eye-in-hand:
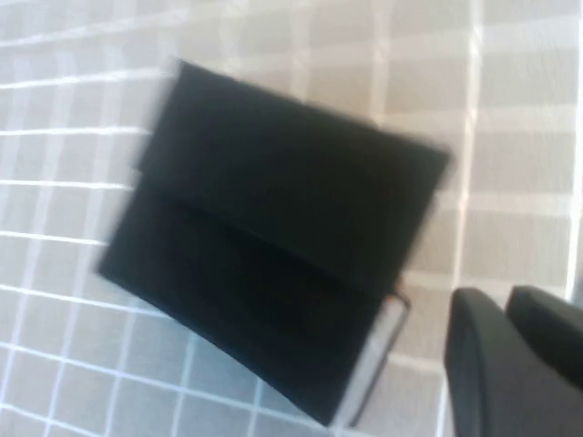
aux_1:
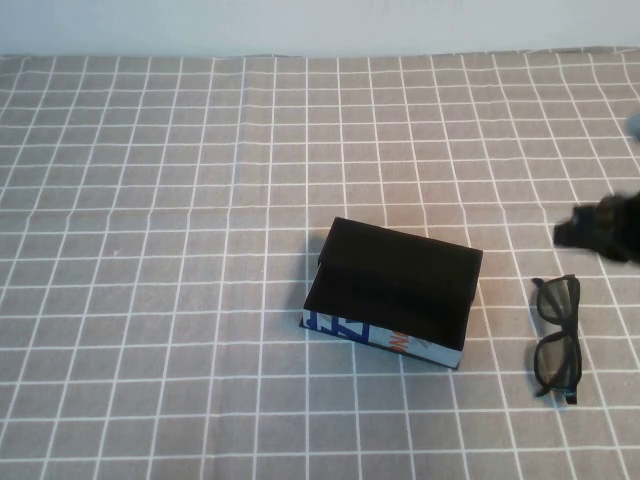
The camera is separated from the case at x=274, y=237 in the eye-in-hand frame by 10.7 inches.
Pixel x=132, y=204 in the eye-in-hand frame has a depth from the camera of 12.6 inches.
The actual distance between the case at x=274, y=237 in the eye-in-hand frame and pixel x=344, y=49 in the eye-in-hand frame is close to 4.7 inches.
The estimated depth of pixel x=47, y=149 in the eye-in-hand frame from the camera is 16.4 inches.
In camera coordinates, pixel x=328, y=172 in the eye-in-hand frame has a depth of 10.4 inches.
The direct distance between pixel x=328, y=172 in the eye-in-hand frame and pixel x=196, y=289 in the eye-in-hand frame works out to 3.7 inches.
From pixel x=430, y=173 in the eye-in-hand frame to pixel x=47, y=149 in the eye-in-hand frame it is 11.8 inches.
